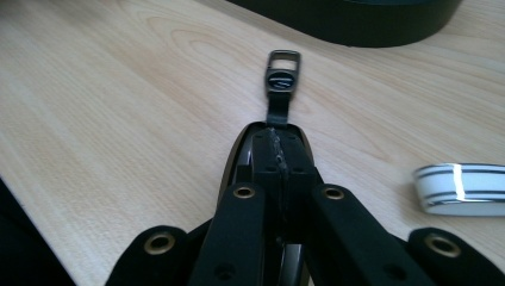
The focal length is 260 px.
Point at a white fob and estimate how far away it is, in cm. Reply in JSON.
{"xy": [465, 190], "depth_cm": 10.1}
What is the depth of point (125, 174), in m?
0.132
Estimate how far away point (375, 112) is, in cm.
14.8
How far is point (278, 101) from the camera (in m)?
0.149
